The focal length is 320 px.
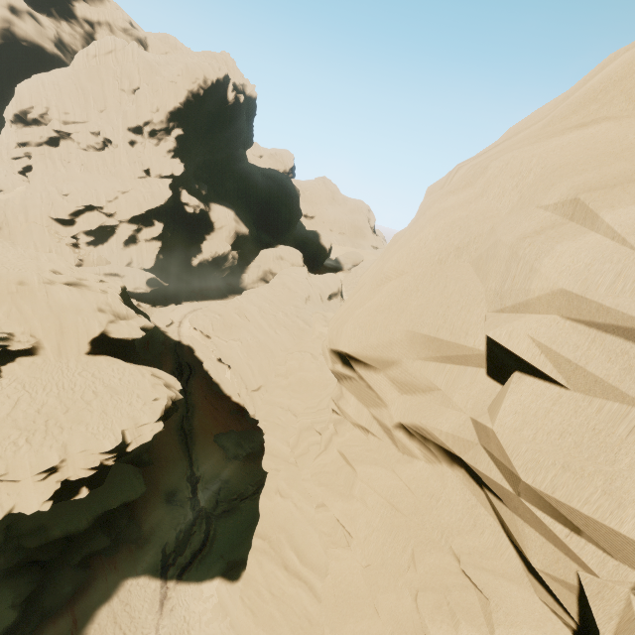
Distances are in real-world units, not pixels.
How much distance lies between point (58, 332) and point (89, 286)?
23.9 feet

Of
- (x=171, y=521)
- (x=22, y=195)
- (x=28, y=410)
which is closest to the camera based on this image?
(x=28, y=410)

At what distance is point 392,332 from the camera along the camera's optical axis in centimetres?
572

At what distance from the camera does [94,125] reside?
59.2 metres

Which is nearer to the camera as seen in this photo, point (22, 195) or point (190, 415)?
point (190, 415)

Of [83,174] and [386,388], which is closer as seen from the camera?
[386,388]

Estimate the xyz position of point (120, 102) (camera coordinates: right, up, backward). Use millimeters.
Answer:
(-39002, 42539, -62875)

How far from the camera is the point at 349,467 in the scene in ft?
27.9

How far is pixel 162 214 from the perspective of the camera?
191 ft

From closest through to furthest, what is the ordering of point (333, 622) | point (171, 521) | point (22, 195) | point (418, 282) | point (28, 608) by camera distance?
point (418, 282)
point (333, 622)
point (28, 608)
point (171, 521)
point (22, 195)

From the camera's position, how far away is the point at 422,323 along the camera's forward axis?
17.0 feet

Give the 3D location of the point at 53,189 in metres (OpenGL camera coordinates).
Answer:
(-46.59, 22.64, -55.94)

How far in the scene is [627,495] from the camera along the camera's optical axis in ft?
8.75

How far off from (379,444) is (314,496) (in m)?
6.32

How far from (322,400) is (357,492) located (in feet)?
34.1

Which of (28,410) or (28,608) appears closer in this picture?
(28,410)

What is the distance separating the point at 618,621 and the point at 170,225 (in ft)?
219

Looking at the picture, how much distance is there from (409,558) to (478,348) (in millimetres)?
4737

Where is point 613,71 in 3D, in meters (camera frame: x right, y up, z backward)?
(4.29, 3.56, -4.60)

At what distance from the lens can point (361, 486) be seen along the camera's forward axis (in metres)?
7.66

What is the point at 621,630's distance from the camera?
8.76 ft

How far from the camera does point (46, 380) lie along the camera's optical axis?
19.8m

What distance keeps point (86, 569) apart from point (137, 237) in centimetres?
4868
